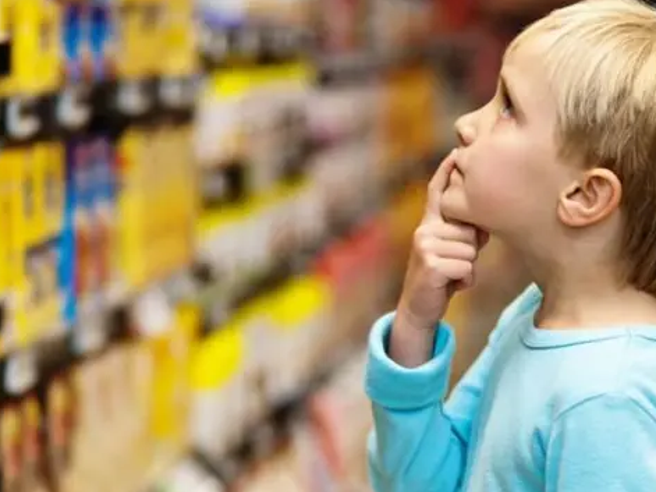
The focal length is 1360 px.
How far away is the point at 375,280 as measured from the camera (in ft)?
14.6

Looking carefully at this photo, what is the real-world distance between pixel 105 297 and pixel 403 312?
1059mm

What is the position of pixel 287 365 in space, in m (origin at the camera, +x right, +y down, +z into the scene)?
(-0.10, 0.31, 3.50)

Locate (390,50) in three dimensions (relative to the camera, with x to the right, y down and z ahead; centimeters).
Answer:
(22, -69, 479)

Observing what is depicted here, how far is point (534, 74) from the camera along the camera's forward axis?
1.39 metres

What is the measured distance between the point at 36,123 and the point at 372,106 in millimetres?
2538

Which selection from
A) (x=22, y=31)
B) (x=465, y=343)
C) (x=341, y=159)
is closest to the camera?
(x=22, y=31)

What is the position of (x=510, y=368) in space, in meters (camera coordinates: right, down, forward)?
(0.19, 0.13, 1.44)

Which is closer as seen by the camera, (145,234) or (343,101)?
(145,234)

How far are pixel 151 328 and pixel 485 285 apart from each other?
273 centimetres

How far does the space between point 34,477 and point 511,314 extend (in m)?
0.98

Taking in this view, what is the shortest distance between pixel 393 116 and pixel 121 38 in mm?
2526

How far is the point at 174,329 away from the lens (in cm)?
274

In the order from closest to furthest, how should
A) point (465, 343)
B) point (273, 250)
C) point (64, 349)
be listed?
1. point (64, 349)
2. point (273, 250)
3. point (465, 343)

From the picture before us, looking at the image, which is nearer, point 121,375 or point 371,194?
point 121,375

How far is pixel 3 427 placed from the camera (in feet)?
6.77

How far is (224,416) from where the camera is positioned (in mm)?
3067

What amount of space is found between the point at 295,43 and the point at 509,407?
233cm

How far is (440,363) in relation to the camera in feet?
4.82

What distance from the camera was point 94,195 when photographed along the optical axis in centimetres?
237

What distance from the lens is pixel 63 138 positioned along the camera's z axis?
227 centimetres

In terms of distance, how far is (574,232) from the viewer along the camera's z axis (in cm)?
140
